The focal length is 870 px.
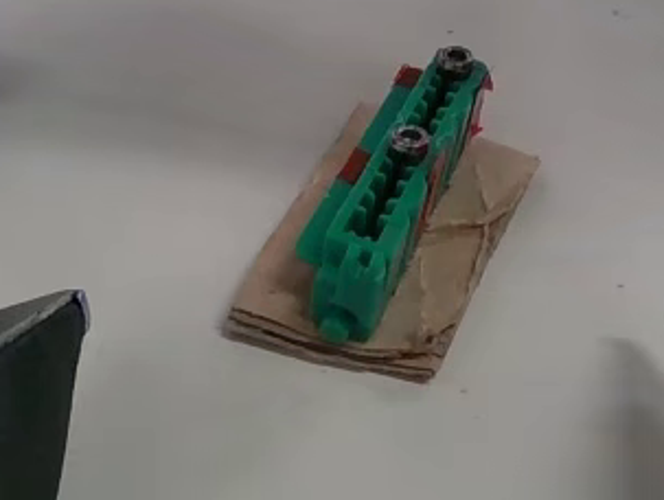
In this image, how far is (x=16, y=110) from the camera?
5.20 inches

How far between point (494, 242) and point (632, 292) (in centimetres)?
1.9

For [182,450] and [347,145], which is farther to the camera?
[347,145]

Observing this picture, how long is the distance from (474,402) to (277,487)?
0.025m

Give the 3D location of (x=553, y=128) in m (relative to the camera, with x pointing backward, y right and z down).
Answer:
(-0.136, 0.035, -0.019)

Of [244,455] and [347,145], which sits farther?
[347,145]

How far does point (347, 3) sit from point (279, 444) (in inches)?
3.65

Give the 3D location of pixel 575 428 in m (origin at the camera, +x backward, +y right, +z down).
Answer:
(-0.099, 0.028, 0.020)

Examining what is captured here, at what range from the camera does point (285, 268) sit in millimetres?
112

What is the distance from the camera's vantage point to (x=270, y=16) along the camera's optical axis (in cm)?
15.5

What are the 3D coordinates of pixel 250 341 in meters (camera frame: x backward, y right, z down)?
(-0.104, -0.010, 0.011)

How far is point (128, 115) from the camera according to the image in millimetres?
133

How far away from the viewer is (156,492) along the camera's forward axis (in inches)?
3.51

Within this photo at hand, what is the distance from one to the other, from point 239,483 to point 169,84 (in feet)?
0.236

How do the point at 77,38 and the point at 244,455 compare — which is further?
the point at 77,38

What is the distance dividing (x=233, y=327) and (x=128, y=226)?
23 millimetres

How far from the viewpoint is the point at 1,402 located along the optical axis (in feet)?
0.249

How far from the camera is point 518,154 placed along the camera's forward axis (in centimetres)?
13.1

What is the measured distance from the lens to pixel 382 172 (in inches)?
4.32

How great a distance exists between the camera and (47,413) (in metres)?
0.088

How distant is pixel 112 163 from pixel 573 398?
7.1 centimetres
